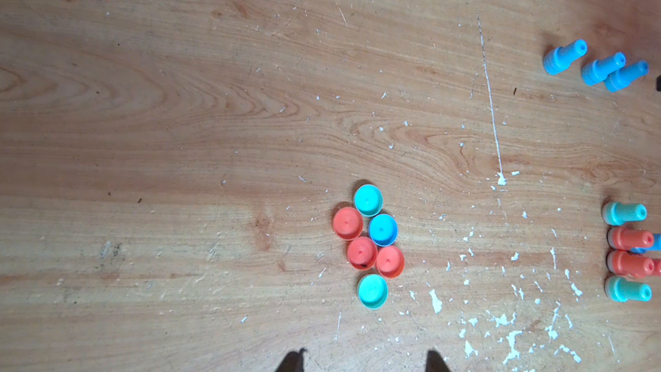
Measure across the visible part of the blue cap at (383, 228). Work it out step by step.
True size ~ 2.7 cm
Edges: (383, 214), (383, 246)
Apparent size = 246 - 214 = 32 px
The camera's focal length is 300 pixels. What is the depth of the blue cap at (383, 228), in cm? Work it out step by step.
Depth = focal length * true size / apparent size = 300 * 2.7 / 32 = 25.3 cm
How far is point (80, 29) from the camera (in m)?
0.217
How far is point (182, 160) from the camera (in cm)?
22.7
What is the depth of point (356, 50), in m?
0.282
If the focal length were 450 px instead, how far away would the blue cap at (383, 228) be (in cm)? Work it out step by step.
Depth = focal length * true size / apparent size = 450 * 2.7 / 32 = 38.0 cm
